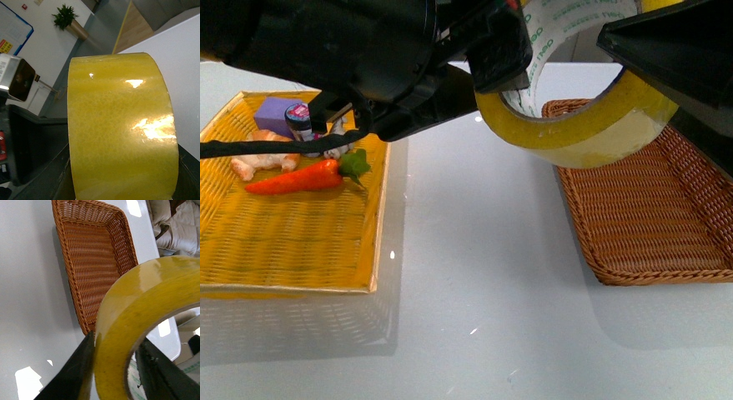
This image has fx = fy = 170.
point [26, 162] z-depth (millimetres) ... 119
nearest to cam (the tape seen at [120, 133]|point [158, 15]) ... tape seen at [120, 133]
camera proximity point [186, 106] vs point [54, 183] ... point [54, 183]
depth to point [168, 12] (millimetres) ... 1208
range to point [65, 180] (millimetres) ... 66
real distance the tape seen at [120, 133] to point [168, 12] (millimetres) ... 1415
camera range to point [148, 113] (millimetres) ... 72
